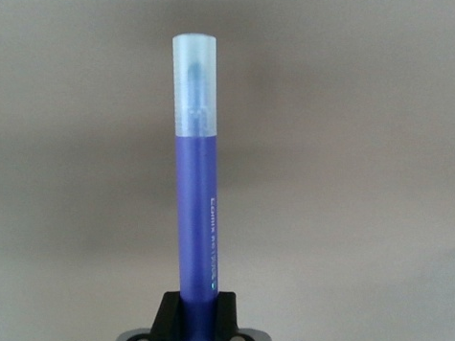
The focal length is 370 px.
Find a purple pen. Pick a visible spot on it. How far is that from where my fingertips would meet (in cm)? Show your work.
Where the fingertips would meet: at (198, 314), depth ≈ 16.4 cm
Purple pen: at (193, 49), depth ≈ 13.1 cm
Ahead = object depth - fingertip depth = 13.1 - 16.4 = -3.3 cm
Right of the fingertips ≈ 0.1 cm
Down from the fingertips ≈ -10.6 cm
Total distance = √(ahead² + right² + down²) = √((-3.3)² + 0.1² + (-10.6)²) = 11.1 cm
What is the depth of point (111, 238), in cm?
33.2
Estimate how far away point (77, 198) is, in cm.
31.0
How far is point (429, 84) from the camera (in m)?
0.271
